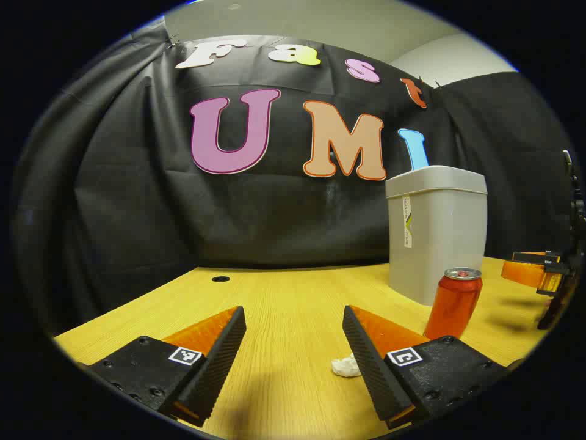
### What is the depth value of pixel x=356, y=128?
59.7 cm.

### Is pixel x=242, y=365 nearer to the point the photo was taken from than pixel x=412, y=312? Write 1 for yes and 0 for no.
1

### From the camera's point of view, is pixel x=321, y=320 or pixel x=307, y=139 farther away?
Pixel x=307, y=139.

### Which of pixel x=321, y=286 and pixel x=350, y=349 is at the greater distance from the camera?
Pixel x=321, y=286.

